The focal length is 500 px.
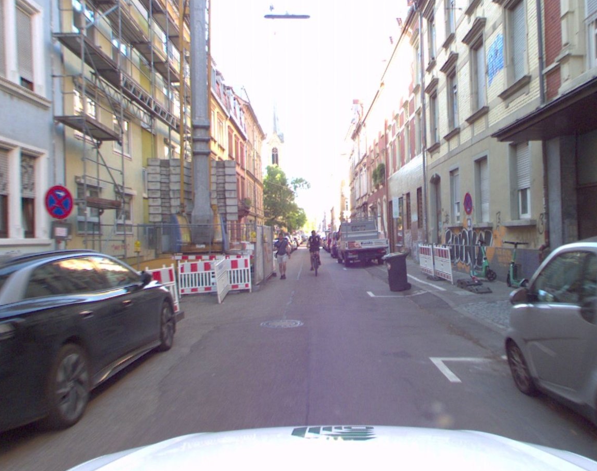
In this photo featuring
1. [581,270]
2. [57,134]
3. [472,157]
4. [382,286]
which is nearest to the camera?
[581,270]

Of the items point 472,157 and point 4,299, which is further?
point 472,157

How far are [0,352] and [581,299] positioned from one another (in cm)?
428

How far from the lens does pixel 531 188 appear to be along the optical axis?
12.0 metres

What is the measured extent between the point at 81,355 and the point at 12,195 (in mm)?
8003

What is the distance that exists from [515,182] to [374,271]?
8807 mm

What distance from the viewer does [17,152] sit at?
11.4 metres

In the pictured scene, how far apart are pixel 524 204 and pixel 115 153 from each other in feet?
42.8

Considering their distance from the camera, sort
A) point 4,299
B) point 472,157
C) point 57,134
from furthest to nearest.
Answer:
1. point 472,157
2. point 57,134
3. point 4,299

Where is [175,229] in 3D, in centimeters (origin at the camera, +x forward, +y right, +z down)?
(1737, -411, -22)

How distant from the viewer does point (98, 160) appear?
15.3 metres

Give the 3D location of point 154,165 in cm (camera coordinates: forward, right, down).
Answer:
(1831, -507, -246)

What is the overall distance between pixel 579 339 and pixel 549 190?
28.3ft

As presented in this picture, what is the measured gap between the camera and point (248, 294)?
1378 cm

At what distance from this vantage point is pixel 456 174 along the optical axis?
18.8 meters

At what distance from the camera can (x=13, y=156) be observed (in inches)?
447

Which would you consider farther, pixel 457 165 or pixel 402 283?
pixel 457 165

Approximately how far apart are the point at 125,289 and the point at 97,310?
953 mm

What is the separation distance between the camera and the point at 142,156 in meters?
20.2

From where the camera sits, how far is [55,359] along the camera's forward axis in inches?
171

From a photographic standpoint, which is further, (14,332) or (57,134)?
(57,134)

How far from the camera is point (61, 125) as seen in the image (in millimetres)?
13317

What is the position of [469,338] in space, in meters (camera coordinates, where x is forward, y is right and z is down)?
(7.55, 2.64, 1.55)
